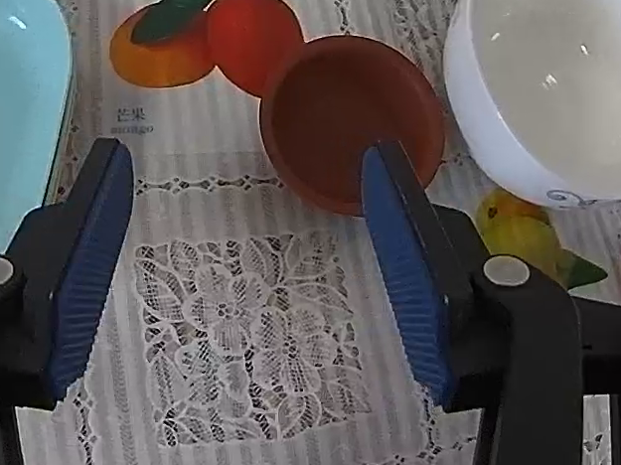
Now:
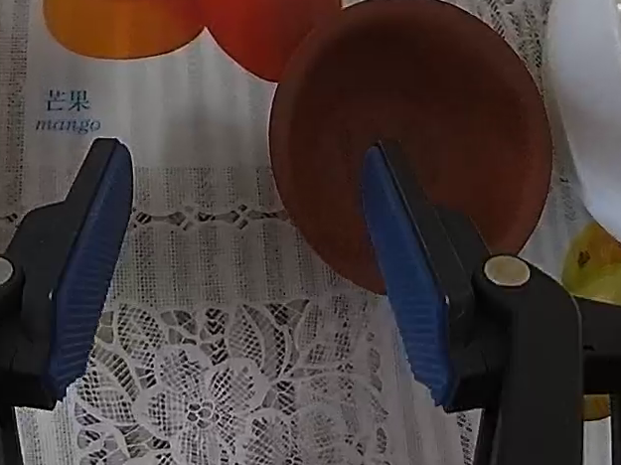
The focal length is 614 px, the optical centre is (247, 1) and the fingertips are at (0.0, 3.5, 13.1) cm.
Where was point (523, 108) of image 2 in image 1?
[421, 102]
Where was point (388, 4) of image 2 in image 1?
[331, 42]
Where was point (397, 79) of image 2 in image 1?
[339, 89]
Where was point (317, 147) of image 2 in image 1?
[292, 136]
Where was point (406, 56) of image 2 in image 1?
[346, 75]
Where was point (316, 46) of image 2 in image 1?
[283, 71]
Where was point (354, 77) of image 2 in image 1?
[312, 90]
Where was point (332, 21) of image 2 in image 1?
[294, 55]
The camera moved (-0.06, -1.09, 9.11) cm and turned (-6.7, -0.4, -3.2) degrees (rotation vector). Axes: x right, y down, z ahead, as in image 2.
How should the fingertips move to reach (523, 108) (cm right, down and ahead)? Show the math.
In image 1: (421, 102)
Lens distortion: too large to triangulate
Depth by eye ~ 13.7 cm
Right of the camera ~ 6.7 cm
Down from the camera ~ 2.6 cm
From the fingertips = (right, down, depth) - fingertips = (6.7, 2.6, 13.7) - (0.0, 3.5, 13.1) = (6.7, -0.9, 0.6) cm
If I closed now, would that point be between the fingertips? no
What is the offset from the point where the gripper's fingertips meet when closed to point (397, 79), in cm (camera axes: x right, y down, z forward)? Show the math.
In image 1: (339, 89)
Lens distortion: small
Without the rotation = (339, 89) rotated by (6.7, 0.4, 3.2) degrees = (339, 22)
Disparity in x = 339 - 397 = -58 px
Pixels from centre = 339 - 247 = 92 px
Depth = (focal length * move right - pixels from centre * move ahead) / disparity = (614 * (-0.06) - 92 * 9.11) / (-58) = (-36.84 - 838.12) / (-58) = -874.96 / (-58) = 15.1 cm
Right of the camera = (x - centre x) * depth / focal length = (397 - 247) * 15.1 / 614 = 3.7 cm
Down from the camera = (y - centre y) * depth / focal length = (79 - 1) * 15.1 / 614 = 1.9 cm
From the fingertips = (right, down, depth) - fingertips = (3.7, 1.9, 15.1) - (0.0, 3.5, 13.1) = (3.7, -1.6, 2.0) cm
If I closed now, would that point be between the fingertips? no
